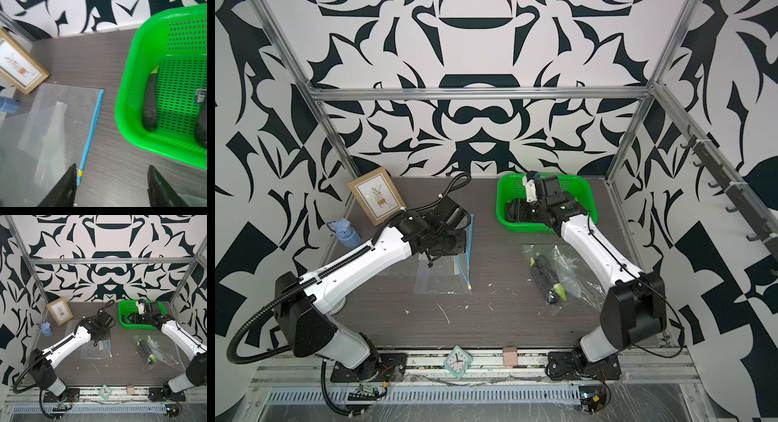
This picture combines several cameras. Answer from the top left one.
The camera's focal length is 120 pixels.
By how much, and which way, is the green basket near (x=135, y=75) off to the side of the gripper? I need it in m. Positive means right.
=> 0.044
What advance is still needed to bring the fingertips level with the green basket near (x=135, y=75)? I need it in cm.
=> 18.8
